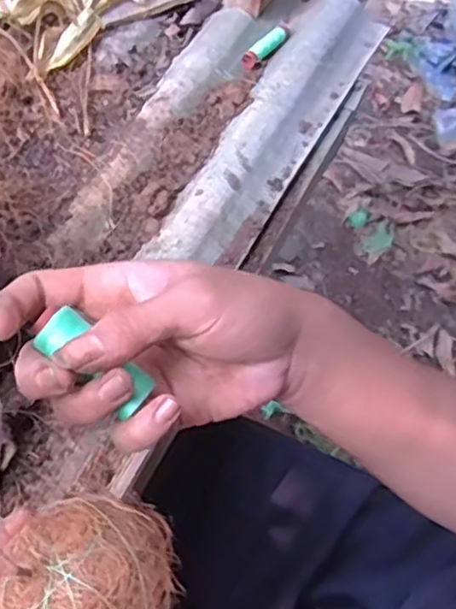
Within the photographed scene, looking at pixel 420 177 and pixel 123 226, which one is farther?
pixel 420 177

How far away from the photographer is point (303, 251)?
4.391 feet

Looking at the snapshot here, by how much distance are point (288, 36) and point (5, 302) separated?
446 millimetres

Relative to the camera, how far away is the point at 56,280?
280 millimetres

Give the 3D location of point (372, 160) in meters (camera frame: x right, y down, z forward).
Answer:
(0.299, -0.310, 1.463)

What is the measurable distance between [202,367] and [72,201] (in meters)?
0.236

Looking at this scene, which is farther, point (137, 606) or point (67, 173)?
point (67, 173)

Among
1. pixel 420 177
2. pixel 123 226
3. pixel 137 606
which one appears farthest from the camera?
pixel 420 177

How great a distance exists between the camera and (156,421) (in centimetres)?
26.4

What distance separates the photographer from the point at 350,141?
1.489 m

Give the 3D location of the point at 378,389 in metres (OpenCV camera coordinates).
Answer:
(0.072, 0.041, 0.345)

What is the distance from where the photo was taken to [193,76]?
555 millimetres

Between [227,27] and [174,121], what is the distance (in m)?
0.115

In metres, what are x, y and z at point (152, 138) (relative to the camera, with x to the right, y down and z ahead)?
(-0.061, -0.132, 0.519)

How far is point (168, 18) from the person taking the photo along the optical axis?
58.6 centimetres

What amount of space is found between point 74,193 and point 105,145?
51mm

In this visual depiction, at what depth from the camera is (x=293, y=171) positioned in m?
0.547

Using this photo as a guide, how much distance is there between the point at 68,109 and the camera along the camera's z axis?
509 millimetres

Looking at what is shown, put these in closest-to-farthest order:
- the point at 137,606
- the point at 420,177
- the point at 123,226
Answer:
the point at 137,606 → the point at 123,226 → the point at 420,177

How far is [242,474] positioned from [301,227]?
34.87 inches

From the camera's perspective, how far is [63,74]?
524 mm
